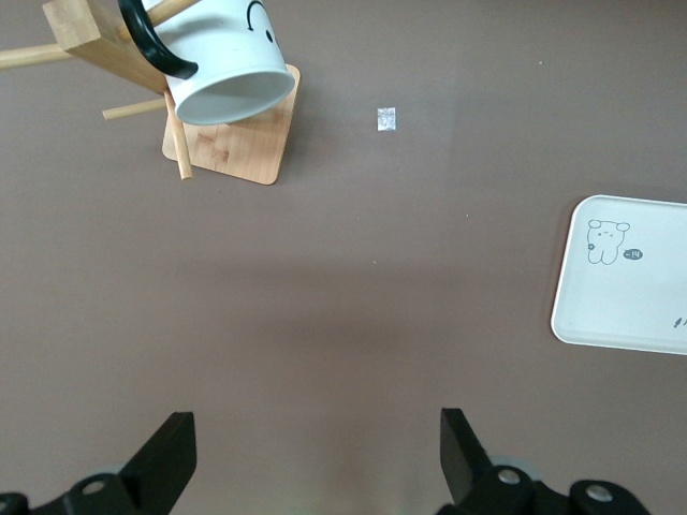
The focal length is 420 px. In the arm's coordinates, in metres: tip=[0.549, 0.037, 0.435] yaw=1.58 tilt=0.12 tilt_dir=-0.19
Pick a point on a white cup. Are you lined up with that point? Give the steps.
White cup: pixel (228, 61)
Spot straight below the gripper: (347, 242)
Offset right in the picture ≈ -0.072 m
Offset up in the picture ≈ 0.173 m
Picture right, in the arm's axes = (cos(yaw), sin(yaw)) = (cos(1.58), sin(1.58)) = (-0.009, 1.000)
Picture up, in the arm's axes = (-sin(yaw), cos(yaw)) = (-1.000, -0.009)
Move = offset right · picture right + offset up · picture up = -0.072 · (-0.009, 1.000) + 0.173 · (-1.000, -0.009) = (-0.172, -0.074) m
New position = tip + move = (0.549, 0.037) + (-0.172, -0.074) = (0.377, -0.037) m
Distance to move = √((-0.172)² + (-0.074)²) = 0.187 m
Lined up (within 0.02 m)? 0.187 ≥ 0.02, so no
